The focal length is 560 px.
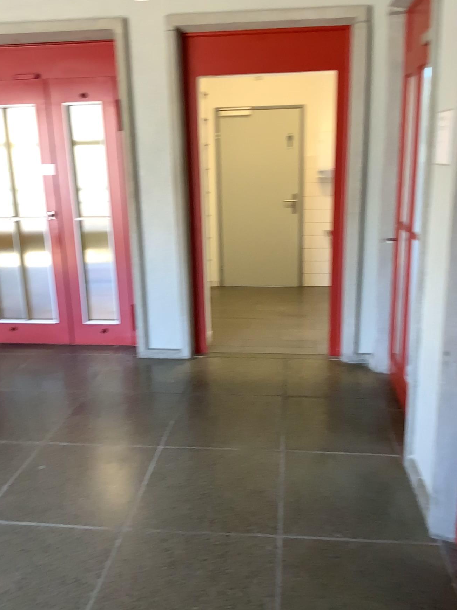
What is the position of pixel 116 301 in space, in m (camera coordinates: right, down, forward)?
(-0.91, -0.03, 4.58)

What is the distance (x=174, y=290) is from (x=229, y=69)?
5.39 feet

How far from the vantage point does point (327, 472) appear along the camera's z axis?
281 cm

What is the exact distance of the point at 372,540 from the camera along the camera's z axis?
232 cm

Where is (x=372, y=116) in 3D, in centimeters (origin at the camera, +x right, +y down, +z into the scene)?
(99, -129, 379)

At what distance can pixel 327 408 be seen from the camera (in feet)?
11.4

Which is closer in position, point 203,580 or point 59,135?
point 203,580

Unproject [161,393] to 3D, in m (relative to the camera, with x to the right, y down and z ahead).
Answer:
(-0.45, 0.59, 3.76)

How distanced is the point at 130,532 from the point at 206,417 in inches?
43.1

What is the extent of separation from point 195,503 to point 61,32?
10.7 feet

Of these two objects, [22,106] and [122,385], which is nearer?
[122,385]

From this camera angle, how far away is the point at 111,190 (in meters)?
4.31

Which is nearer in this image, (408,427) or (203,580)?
(203,580)

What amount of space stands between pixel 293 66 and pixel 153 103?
3.29 feet

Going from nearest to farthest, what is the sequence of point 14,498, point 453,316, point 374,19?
point 453,316
point 14,498
point 374,19

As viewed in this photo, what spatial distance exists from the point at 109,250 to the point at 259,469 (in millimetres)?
2377

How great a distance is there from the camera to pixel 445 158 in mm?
1962

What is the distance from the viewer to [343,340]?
428 centimetres

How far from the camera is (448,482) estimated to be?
2251mm

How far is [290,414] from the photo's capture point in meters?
3.43

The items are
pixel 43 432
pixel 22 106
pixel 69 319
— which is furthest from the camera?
pixel 69 319

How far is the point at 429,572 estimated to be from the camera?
83.9 inches

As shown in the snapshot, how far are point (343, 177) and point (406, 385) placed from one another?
1.73 m
